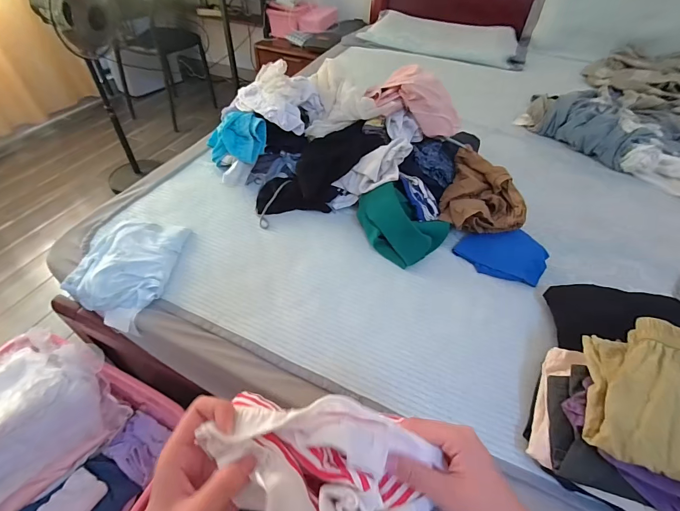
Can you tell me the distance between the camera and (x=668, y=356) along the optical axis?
42.0cm

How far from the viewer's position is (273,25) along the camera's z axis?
2016 millimetres

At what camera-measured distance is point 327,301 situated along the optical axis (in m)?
0.67

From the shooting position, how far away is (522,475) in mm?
481

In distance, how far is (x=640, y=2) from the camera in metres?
1.48

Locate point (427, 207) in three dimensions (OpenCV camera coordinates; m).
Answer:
(0.198, -0.108, 0.789)

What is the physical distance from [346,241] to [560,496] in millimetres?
544

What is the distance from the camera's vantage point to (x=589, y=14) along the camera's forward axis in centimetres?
157.3

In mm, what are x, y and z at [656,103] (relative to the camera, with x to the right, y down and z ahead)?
(1108, -532, 1223)

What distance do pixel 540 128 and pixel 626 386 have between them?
0.96 m

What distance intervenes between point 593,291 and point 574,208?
0.27 meters

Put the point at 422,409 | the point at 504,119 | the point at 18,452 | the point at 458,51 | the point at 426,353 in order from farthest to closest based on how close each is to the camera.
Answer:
1. the point at 458,51
2. the point at 504,119
3. the point at 18,452
4. the point at 426,353
5. the point at 422,409

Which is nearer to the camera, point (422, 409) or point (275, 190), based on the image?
point (422, 409)

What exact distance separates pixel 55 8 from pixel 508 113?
1.59 m

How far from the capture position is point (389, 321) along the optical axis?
0.64 meters

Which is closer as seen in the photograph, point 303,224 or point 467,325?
point 467,325

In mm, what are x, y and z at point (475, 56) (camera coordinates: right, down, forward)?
(605, -892, 1565)

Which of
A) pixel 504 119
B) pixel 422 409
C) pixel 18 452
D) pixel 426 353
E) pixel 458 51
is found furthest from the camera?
pixel 458 51

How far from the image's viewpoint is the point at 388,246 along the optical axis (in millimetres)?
722

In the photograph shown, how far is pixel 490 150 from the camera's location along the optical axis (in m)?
1.09

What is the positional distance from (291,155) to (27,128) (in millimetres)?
2136

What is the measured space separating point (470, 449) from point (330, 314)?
40.3 centimetres

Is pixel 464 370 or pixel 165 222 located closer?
pixel 464 370
